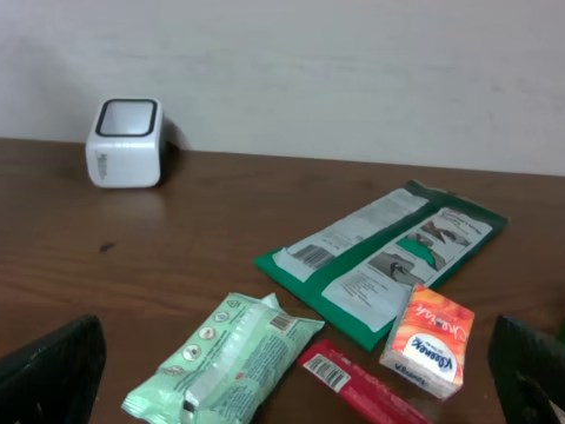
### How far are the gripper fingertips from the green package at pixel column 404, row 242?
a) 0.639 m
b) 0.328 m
b

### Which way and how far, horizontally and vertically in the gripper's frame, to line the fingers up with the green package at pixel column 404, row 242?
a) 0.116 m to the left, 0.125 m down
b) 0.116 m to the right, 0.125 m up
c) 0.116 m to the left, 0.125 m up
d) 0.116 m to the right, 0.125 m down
d

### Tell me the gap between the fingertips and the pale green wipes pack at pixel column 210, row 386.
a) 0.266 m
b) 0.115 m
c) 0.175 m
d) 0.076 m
c

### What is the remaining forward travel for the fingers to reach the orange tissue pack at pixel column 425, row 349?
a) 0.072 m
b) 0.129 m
b

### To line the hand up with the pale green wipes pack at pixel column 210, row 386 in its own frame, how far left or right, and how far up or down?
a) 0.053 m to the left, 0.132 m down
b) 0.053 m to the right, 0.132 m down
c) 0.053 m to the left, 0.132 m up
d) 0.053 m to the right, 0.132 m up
a

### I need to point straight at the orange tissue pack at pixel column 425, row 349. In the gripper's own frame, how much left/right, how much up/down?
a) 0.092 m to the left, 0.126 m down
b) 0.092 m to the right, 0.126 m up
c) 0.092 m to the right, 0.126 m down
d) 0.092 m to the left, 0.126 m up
c

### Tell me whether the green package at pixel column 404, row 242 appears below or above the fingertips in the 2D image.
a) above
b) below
a

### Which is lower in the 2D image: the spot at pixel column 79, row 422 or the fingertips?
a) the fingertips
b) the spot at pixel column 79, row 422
b

